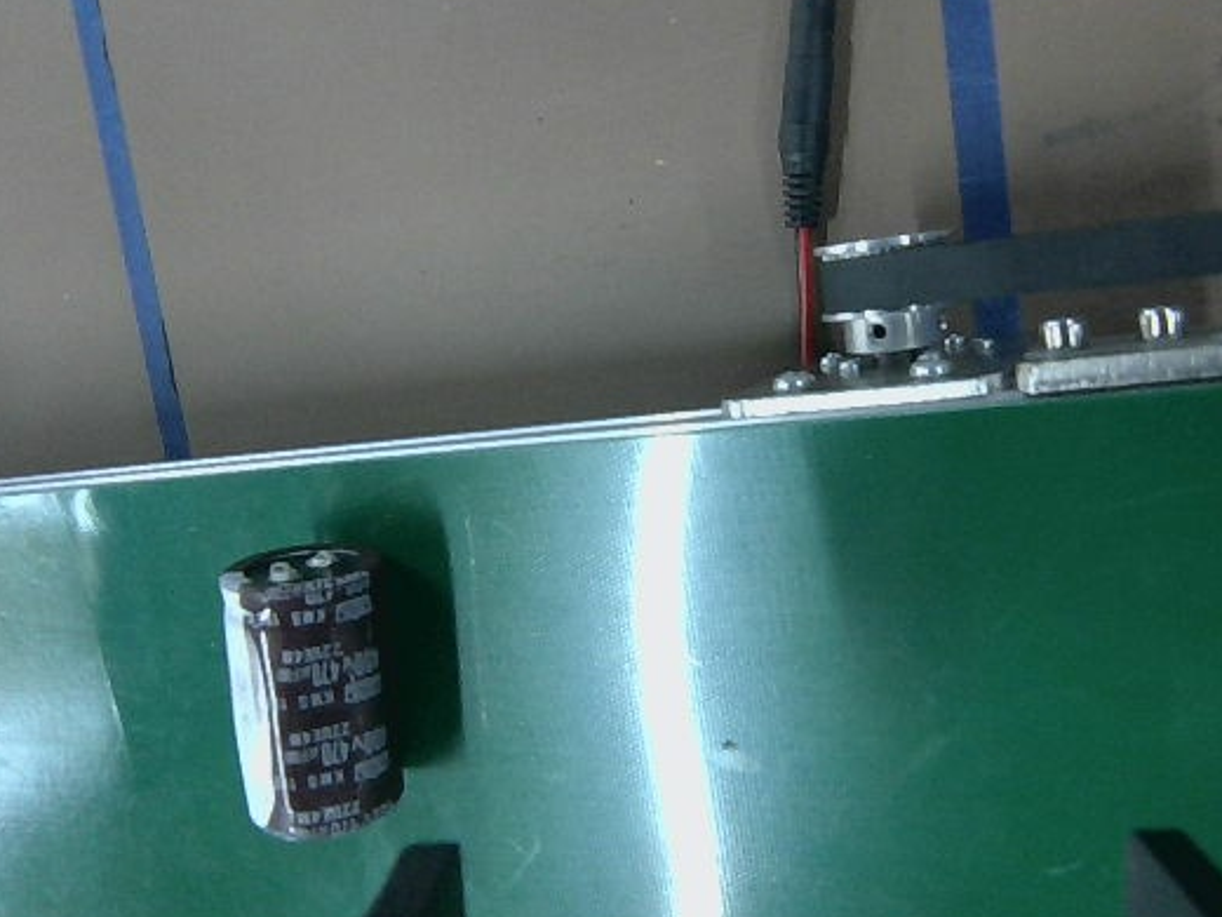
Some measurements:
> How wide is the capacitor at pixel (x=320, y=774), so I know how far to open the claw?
2.8 centimeters
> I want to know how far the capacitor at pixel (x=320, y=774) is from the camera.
21.5 centimeters
